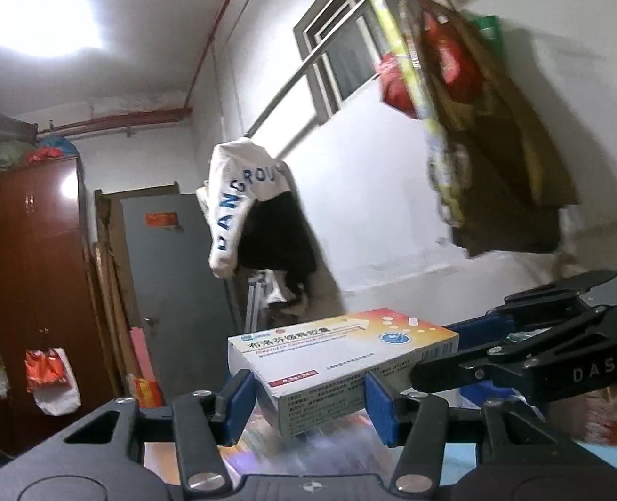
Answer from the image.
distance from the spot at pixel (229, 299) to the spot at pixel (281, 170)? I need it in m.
1.46 m
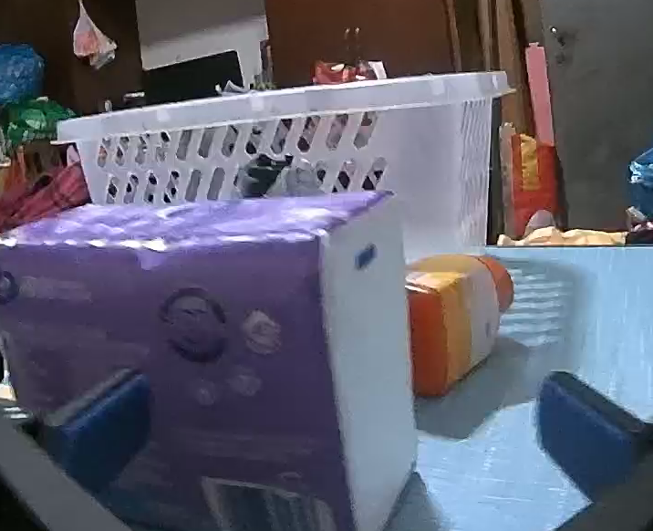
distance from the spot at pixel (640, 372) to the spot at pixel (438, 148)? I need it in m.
0.15 m
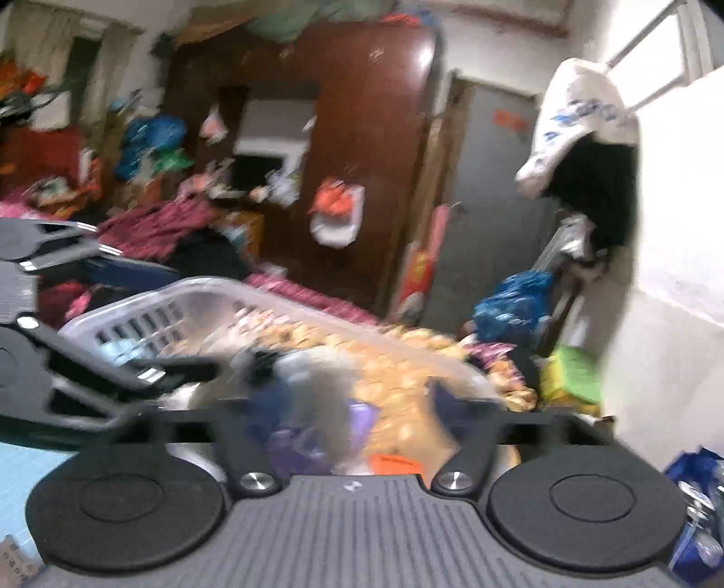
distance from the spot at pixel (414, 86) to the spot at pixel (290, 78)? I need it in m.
0.98 m
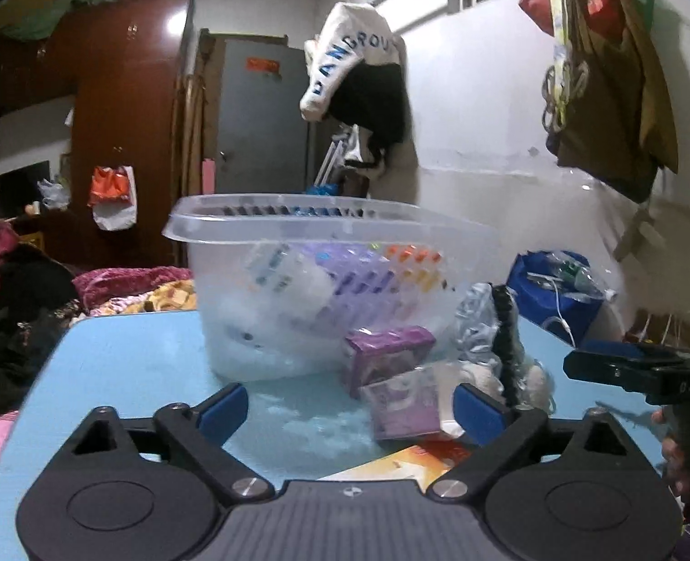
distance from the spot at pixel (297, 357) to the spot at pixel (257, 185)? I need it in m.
2.55 m
